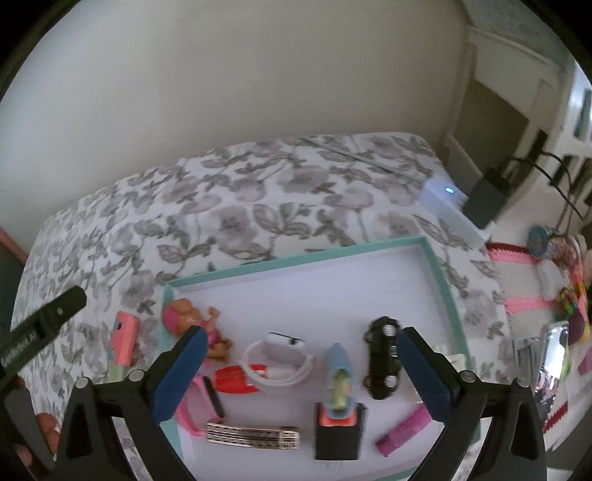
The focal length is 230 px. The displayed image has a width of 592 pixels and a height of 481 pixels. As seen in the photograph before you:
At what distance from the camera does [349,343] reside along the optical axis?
0.20m

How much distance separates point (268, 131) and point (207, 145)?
0.13 metres

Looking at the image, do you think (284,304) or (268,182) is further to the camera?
(268,182)

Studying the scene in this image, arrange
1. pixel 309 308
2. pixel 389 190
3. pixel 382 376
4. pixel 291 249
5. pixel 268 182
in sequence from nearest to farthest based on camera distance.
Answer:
pixel 382 376
pixel 309 308
pixel 291 249
pixel 389 190
pixel 268 182

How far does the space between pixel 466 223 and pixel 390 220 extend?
4.16 inches

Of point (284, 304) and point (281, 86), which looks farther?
point (281, 86)

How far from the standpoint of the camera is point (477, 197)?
0.20m

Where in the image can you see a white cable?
(278,361)

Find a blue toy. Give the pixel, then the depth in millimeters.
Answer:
(339, 381), 130 millimeters

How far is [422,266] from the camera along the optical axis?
0.23m

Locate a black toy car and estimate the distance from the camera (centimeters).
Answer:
(383, 357), 17.1 centimeters

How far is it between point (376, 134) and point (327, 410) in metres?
0.43

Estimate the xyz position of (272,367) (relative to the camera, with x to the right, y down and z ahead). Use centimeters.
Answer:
(-2.5, 9.5, 18.7)

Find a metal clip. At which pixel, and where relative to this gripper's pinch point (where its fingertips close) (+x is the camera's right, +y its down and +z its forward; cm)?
(252, 437), offset (-4.2, 11.2, 1.8)

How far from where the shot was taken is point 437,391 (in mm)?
61

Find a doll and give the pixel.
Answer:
[200,322]

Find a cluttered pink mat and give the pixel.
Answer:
[533,292]

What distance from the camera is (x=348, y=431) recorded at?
0.14 metres

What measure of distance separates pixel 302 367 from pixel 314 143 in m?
0.35

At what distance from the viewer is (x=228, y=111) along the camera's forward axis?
35.5 cm

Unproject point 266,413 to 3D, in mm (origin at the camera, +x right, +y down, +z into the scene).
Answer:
(-31, 142, 178)

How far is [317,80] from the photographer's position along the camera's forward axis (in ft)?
1.04

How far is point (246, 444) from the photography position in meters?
0.14
